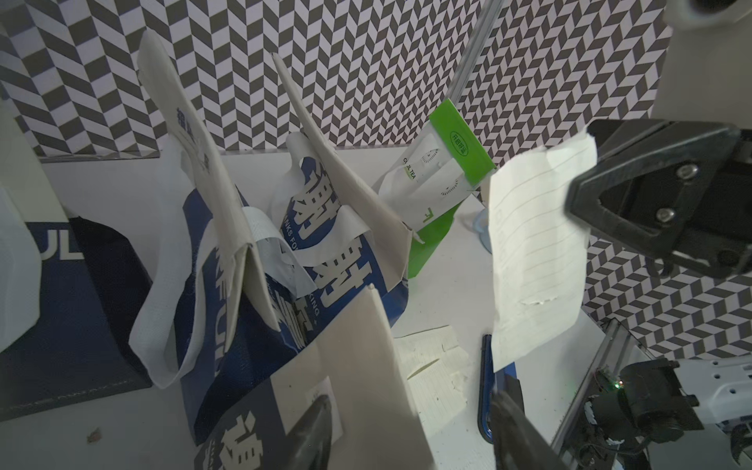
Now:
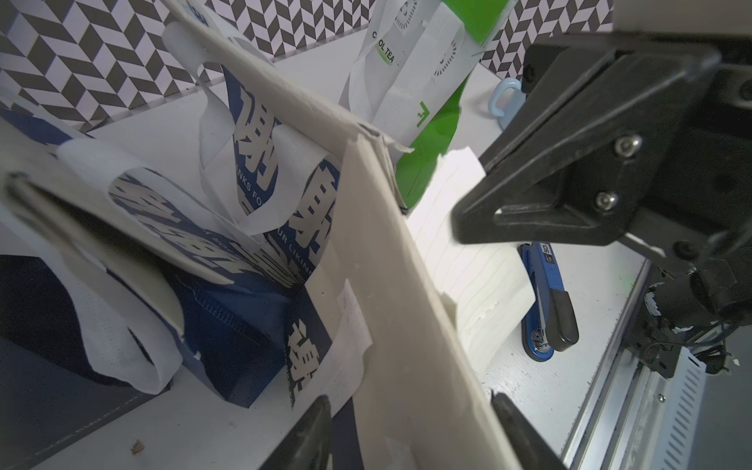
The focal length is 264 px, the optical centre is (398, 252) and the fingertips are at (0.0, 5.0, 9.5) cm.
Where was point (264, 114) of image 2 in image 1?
[323, 191]
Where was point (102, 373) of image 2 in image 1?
[132, 350]
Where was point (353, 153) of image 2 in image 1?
[388, 236]
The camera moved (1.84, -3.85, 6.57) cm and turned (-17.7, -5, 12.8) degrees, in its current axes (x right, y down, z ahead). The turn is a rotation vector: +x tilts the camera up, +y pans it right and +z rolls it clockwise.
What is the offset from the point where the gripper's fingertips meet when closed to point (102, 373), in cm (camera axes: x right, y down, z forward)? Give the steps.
In image 1: (132, 350)
Lens distortion: small
Without the rotation = (132, 350) rotated by (17.7, 5, -12.8) degrees = (209, 306)
Disparity in x = 209 - 102 = 107 px
Pixels from centre = 209 - 398 = -189 px
Depth = (focal length * move right - pixels from centre * move ahead) / disparity = (264 * 1.84 - (-189) * 6.57) / 107 = (485.76 - (-1241.73)) / 107 = 1727.49 / 107 = 16.1 cm
Right of the camera ≈ -18.3 cm
Down from the camera ≈ 7.0 cm
Offset = (right, down, depth) - fingertips = (-18.3, 7.0, 16.1) - (0.0, 5.0, 9.5) = (-18.3, 2.0, 6.6) cm
If I closed now, would that point be between the fingertips? no
